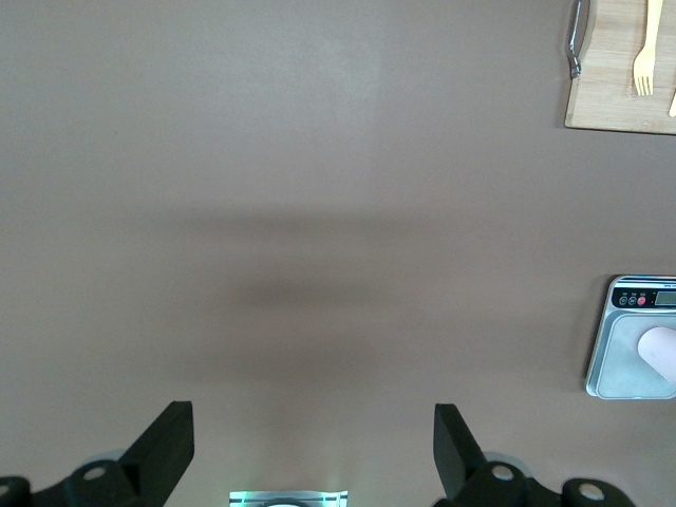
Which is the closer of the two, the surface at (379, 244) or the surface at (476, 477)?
The surface at (476, 477)
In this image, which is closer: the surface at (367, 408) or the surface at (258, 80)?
The surface at (258, 80)
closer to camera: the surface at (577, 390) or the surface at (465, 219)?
The surface at (465, 219)
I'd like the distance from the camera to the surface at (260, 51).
48.3 cm
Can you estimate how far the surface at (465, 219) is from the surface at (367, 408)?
32.3 cm
